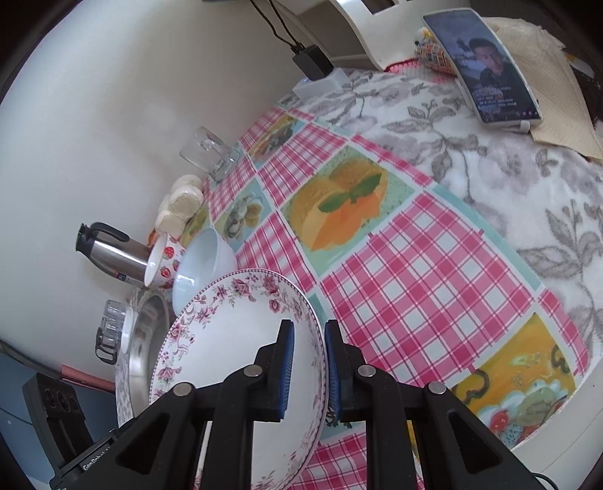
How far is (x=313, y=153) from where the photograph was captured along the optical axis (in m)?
0.28

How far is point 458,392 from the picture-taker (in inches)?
4.02

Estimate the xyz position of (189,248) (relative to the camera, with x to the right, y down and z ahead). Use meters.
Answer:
(-0.157, -0.022, 0.283)

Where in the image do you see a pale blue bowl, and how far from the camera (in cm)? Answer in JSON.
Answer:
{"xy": [203, 264], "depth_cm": 28.8}

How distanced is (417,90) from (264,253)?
295mm

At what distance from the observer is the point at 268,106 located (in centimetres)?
50.4

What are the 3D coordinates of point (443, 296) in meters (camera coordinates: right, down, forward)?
(0.090, 0.020, 0.132)

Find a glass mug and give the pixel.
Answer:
(209, 154)

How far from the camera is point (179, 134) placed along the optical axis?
0.47 m

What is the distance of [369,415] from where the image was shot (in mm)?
62

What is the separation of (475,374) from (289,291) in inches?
5.44

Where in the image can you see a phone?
(482, 63)

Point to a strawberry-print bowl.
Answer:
(160, 259)

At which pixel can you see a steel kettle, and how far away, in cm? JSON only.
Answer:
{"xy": [109, 248], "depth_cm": 45.7}

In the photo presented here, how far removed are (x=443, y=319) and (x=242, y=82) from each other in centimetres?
64.0

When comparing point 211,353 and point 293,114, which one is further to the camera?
point 293,114

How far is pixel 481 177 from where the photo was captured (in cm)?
13.6

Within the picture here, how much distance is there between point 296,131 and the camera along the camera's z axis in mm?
336

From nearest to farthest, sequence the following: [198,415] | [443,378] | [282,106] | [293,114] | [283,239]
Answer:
[198,415] < [443,378] < [283,239] < [293,114] < [282,106]

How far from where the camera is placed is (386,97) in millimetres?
240

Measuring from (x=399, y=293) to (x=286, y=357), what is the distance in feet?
0.32

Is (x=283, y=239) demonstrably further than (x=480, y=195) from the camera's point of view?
Yes
